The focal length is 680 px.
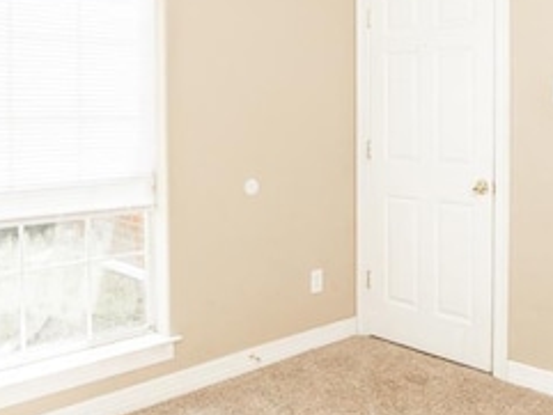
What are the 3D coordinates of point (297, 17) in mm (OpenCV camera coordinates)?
(116, -1011, 3522)

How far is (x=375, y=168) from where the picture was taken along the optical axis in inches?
150

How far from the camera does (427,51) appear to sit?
135 inches

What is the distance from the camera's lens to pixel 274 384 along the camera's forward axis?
11.1 feet

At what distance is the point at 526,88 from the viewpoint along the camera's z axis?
3.04m

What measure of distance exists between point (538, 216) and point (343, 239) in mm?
1184

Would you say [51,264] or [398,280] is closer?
[51,264]

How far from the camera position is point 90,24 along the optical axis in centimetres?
288

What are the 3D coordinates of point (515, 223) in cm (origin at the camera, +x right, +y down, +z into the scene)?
(115, 7, 318)

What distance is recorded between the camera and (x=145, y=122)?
3117 millimetres

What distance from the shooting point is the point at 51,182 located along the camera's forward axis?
113 inches

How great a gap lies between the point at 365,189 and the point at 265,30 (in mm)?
1087

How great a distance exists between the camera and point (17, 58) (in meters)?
2.72

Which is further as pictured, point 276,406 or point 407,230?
point 407,230

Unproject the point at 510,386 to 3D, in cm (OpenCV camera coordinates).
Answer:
(112, 84, 325)

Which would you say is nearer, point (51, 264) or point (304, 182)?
point (51, 264)

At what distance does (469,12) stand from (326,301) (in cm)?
176

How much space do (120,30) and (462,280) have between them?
80.4 inches

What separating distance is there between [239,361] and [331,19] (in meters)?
1.86

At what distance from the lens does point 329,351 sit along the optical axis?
3.77 m

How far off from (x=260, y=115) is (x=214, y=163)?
0.36m
